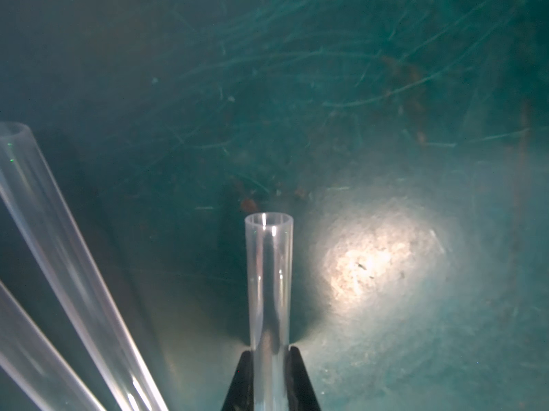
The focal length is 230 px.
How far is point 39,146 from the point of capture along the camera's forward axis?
0.086m

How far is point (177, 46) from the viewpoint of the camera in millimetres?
80

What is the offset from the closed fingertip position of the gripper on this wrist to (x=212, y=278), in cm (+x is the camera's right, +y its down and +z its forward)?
(-2.4, -2.5, 0.3)

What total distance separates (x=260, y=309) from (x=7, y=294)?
0.108 m

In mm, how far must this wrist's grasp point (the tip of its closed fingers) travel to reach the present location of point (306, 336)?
19

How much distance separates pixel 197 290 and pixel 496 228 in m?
0.124

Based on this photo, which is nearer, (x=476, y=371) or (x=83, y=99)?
(x=83, y=99)

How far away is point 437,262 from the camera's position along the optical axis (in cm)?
9.5

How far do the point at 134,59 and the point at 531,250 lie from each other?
165 mm

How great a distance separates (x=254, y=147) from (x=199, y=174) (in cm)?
2.3

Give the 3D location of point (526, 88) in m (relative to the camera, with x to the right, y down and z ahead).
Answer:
(0.086, -0.038, 0.083)

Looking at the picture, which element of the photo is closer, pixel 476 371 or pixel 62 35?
pixel 62 35

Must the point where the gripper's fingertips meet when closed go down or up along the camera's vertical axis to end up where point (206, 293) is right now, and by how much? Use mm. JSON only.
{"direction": "up", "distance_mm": 19}

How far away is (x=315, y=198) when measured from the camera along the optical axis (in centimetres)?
9.0

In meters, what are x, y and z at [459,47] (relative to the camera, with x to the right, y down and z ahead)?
(0.061, -0.049, 0.080)

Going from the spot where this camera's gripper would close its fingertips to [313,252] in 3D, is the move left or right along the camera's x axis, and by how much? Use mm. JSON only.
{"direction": "right", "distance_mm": 18}

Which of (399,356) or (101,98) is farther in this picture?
(399,356)

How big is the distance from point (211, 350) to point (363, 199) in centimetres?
9.2

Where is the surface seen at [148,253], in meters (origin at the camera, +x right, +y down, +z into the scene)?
(-0.053, 0.019, 0.094)

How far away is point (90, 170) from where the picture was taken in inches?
3.44

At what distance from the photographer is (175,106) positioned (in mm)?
83

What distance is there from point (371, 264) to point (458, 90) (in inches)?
2.58

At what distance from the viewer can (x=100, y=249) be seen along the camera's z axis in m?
0.094

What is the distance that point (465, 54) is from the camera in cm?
8.1

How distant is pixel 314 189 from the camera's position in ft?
0.293
